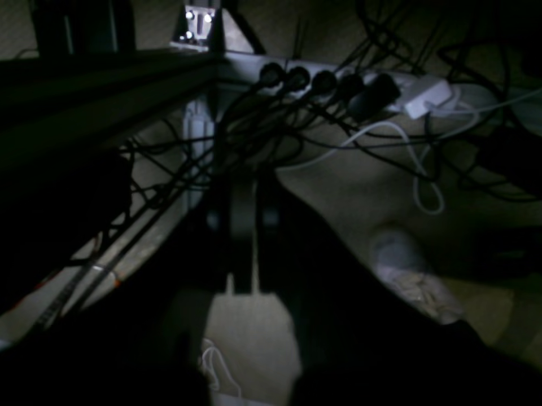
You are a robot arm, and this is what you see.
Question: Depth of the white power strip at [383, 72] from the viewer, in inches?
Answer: approximately 17.6 inches

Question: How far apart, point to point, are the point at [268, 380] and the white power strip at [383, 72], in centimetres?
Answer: approximately 85.0 centimetres

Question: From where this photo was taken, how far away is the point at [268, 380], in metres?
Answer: approximately 0.899 metres

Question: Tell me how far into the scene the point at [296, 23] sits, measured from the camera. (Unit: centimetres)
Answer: approximately 50.7 centimetres

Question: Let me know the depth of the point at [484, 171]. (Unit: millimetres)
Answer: approximately 607 millimetres

